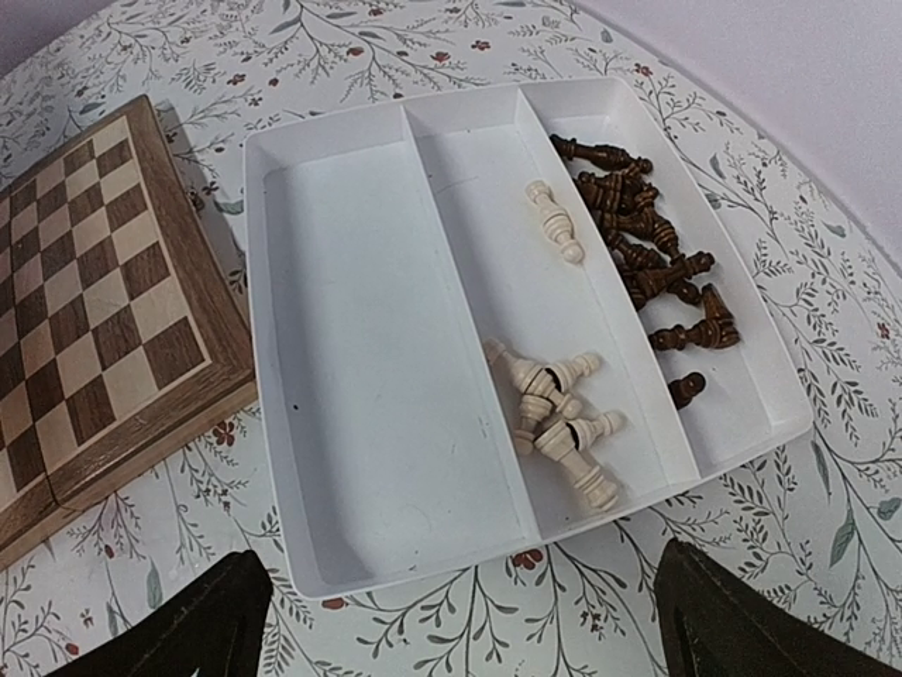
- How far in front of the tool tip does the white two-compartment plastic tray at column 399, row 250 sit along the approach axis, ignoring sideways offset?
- Around 0.204 metres
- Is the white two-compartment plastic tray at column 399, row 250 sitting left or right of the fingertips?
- Left
